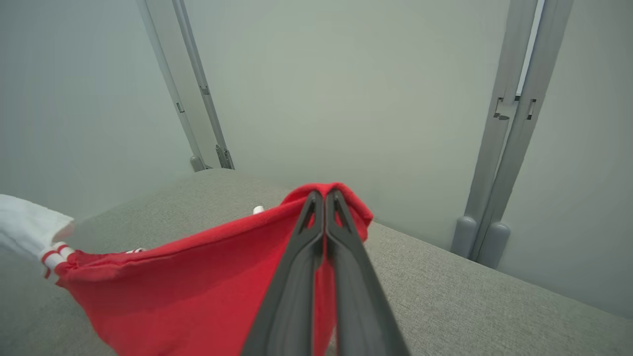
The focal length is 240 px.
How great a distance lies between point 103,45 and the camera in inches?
24.24

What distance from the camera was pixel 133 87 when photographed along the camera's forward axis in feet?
2.296

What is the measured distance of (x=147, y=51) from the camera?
0.713 metres

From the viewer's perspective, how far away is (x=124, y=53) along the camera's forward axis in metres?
0.662
